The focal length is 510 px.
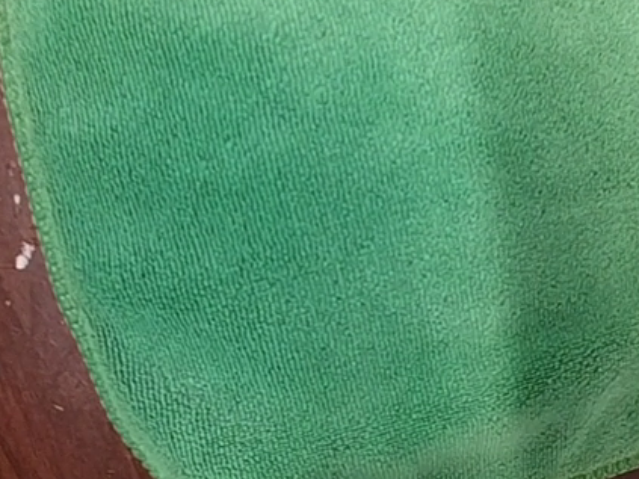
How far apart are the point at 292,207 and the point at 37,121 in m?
0.06

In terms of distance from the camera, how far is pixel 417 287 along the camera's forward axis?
0.11m

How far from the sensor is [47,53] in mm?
100

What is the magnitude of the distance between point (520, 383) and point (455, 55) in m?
0.08

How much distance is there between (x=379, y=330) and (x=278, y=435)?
0.115 ft

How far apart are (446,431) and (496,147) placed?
6.7 cm

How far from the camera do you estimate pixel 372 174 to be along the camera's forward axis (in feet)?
0.35

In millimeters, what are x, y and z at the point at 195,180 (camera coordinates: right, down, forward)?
(-26, -12, 106)

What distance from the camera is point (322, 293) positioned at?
10.9cm

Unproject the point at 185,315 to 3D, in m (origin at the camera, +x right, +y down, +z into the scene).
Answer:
(-0.030, 0.017, 0.110)

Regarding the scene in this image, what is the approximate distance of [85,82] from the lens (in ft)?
0.33

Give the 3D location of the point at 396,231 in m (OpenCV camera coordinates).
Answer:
(0.016, -0.002, 0.108)

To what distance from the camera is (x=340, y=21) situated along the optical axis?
3.98 inches

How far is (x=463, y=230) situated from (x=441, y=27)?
0.145ft

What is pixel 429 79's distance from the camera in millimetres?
103

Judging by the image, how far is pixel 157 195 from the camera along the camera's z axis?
0.347 ft

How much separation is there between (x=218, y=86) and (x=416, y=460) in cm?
9.8

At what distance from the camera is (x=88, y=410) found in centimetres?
11.3
